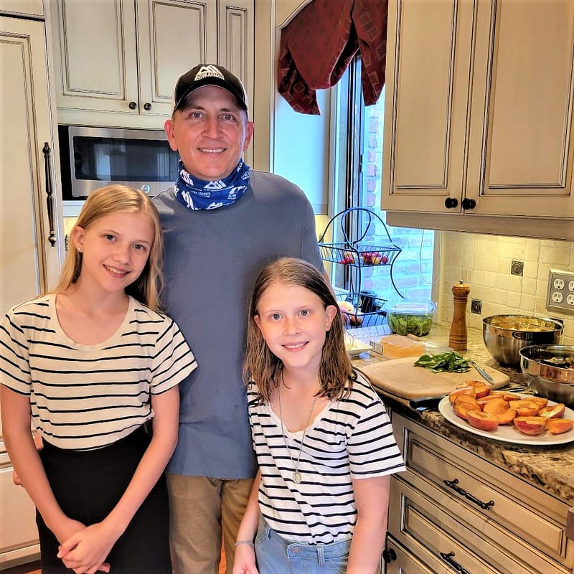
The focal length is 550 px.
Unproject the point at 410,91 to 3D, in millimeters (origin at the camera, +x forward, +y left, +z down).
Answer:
(1740, -392, -620)

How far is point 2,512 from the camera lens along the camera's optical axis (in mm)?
2195

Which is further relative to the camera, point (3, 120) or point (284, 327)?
point (3, 120)

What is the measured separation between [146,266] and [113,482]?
50 cm

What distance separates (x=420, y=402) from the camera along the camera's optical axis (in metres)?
1.42

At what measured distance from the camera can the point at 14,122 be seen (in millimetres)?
2055

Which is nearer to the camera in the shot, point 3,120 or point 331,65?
point 3,120

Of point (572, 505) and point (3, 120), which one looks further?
point (3, 120)

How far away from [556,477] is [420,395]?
17.0 inches

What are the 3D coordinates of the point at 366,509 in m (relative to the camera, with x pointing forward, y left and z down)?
(1.16, -0.17, 0.47)

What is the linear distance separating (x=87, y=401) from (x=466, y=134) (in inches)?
47.9

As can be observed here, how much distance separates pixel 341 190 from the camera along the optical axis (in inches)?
119

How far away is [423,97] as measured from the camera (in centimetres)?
169

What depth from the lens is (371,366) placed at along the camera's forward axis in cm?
167

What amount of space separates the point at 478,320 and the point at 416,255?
2.36 feet

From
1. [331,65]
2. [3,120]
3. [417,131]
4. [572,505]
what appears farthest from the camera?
[331,65]

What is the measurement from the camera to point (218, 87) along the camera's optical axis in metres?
1.34

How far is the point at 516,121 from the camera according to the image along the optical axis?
141 cm

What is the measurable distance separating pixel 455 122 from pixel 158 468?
1.23 m

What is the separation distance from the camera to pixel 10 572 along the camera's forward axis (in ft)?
7.36

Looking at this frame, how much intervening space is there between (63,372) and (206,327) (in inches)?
13.0

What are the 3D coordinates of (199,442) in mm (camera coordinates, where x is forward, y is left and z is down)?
(1323, 210, 374)

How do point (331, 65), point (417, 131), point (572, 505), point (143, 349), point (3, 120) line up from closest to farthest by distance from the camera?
point (572, 505)
point (143, 349)
point (417, 131)
point (3, 120)
point (331, 65)
